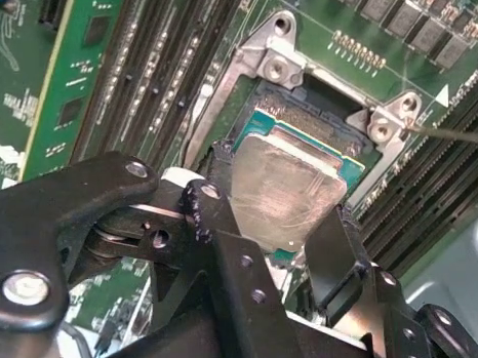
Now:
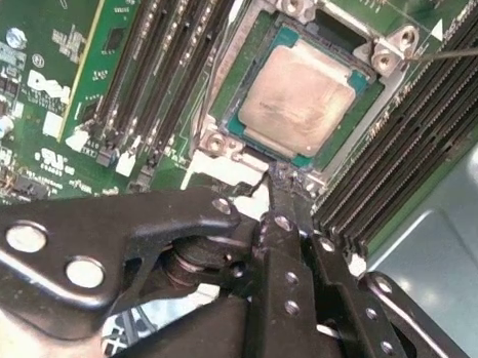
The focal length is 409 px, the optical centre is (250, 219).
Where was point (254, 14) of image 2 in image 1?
[233, 79]
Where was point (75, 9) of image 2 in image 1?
[28, 72]
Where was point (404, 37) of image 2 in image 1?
[405, 103]
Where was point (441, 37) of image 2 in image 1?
[447, 103]
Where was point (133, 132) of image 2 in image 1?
hidden
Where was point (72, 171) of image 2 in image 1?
hidden
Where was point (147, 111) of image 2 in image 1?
hidden
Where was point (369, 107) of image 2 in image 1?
[365, 175]
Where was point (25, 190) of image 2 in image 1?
out of view
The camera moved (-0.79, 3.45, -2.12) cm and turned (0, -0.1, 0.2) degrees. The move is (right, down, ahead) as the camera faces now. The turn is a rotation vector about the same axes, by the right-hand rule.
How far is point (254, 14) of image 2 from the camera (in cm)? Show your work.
Same point in image 1: (233, 79)
Lens distortion: small
Without the rotation = (233, 79) rotated by (0, 0.1, -0.2) degrees = (233, 79)
Disparity in y = 79 − 14 = 65 px
Pixels from centre = 79 − 219 = -140 px
Depth = (focal length × move down − pixels from centre × move ahead) ÷ disparity = (409 × 3.45 − (-140) × (-2.12)) ÷ 65 = (1411.05 − 296.8) ÷ 65 = 1114.25 ÷ 65 = 17.1 cm
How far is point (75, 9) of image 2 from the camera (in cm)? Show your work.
Same point in image 1: (28, 72)
Lens distortion: small
Without the rotation = (28, 72) rotated by (0, 0.1, -0.2) degrees = (28, 73)
Disparity in y = 73 − 9 = 64 px
Pixels from centre = 73 − 219 = -146 px
Depth = (focal length × move down − pixels from centre × move ahead) ÷ disparity = (409 × 3.45 − (-146) × (-2.12)) ÷ 64 = (1411.05 − 309.52) ÷ 64 = 1101.53 ÷ 64 = 17.2 cm
